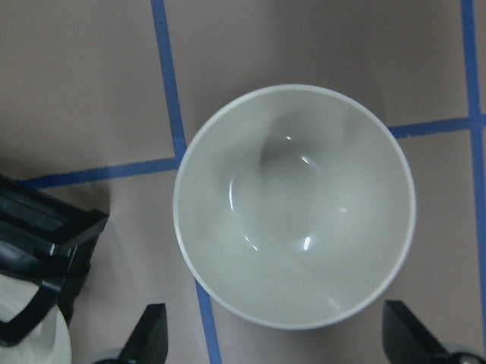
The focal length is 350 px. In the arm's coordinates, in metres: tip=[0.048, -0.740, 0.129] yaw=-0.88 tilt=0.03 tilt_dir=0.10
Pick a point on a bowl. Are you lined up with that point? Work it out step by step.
Bowl: at (294, 192)
Where the gripper would land: (259, 239)
Offset right in the picture ≈ 0.029 m
Offset up in the picture ≈ 0.037 m
Picture right, in the arm's axes = (cos(yaw), sin(yaw)) = (cos(-0.88), sin(-0.88)) = (0.637, -0.771)
Picture up, in the arm's axes = (-sin(yaw), cos(yaw)) = (0.771, 0.637)
Move = offset right × picture right + offset up × picture up = 0.029 × (0.637, -0.771) + 0.037 × (0.771, 0.637) = (0.047, 0.001) m
New position = tip + move = (0.048, -0.740) + (0.047, 0.001) = (0.095, -0.739) m
Length of the move = √(0.047² + 0.001²) = 0.047 m
Lined up (within 0.02 m)? 0.047 ≥ 0.02, so no
